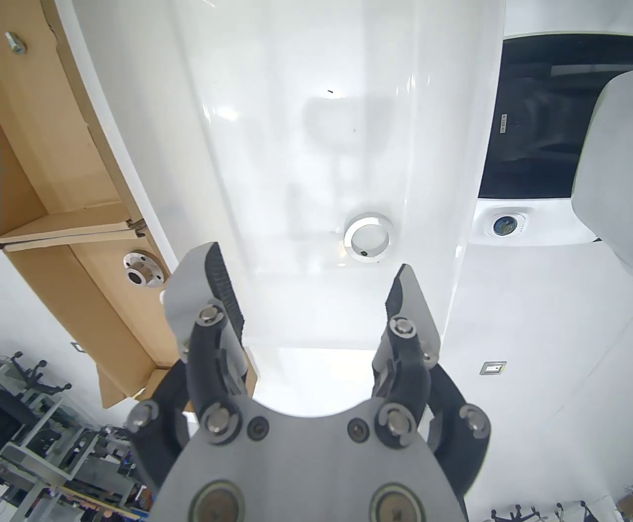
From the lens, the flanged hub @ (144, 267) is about 11.5 in away.
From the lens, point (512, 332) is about 47.1 in away.
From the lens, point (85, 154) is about 9.2 in away.
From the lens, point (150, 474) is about 2.2 in away.
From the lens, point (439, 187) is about 8.1 in away.
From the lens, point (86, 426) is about 113.5 in away.
